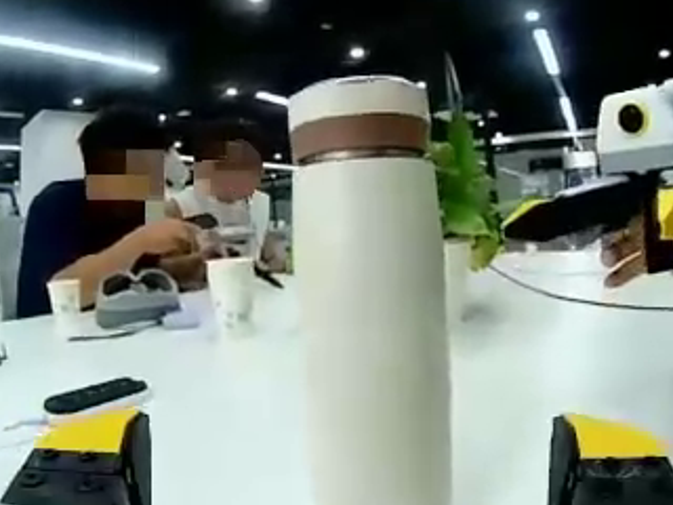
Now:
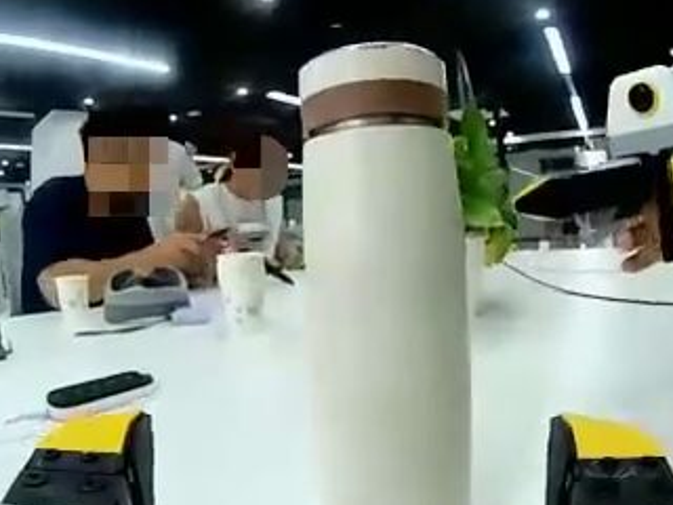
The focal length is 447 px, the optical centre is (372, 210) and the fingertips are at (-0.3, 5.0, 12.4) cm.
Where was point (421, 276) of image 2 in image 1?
[407, 296]
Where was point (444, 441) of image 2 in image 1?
[427, 448]
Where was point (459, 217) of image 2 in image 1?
[442, 238]
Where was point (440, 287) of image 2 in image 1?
[424, 305]
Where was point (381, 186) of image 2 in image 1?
[368, 214]
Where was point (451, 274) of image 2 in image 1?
[433, 294]
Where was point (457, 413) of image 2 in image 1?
[438, 420]
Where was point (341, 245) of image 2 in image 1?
[331, 266]
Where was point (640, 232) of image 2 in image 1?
[625, 245]
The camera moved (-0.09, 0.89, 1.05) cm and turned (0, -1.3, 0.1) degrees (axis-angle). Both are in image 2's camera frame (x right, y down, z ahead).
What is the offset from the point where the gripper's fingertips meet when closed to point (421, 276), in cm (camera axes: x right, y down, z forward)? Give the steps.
Match in image 1: (407, 296)
Lens distortion: small
With the camera's turn undone = (407, 296) rotated by (0, 1.3, -0.1) degrees = (417, 296)
Disparity in y = 296 - 276 = 20 px
Pixels from centre = 296 - 210 = 86 px
Depth = (focal length * move down - pixels from centre * move ahead) / disparity = (447 * 0.89 - 86 * 1.05) / 20 = (397.83 - 90.3) / 20 = 307.53 / 20 = 15.4 cm
Right of the camera = (x - centre x) * depth / focal length = (421 - 372) * 15.4 / 447 = 1.7 cm
Down from the camera = (y - centre y) * depth / focal length = (276 - 210) * 15.4 / 447 = 2.3 cm
From the fingertips = (right, down, depth) - fingertips = (1.7, 2.3, 15.4) - (-0.3, 5.0, 12.4) = (2.0, -2.7, 3.0) cm
Between the fingers? no
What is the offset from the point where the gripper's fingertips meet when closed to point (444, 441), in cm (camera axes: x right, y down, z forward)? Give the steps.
Match in image 1: (427, 448)
Lens distortion: too large to triangulate
Depth ≈ 15.0 cm
Right of the camera ≈ 2.7 cm
Down from the camera ≈ 8.7 cm
From the fingertips = (right, down, depth) - fingertips = (2.7, 8.7, 15.0) - (-0.3, 5.0, 12.4) = (3.0, 3.7, 2.6) cm
Between the fingers? no
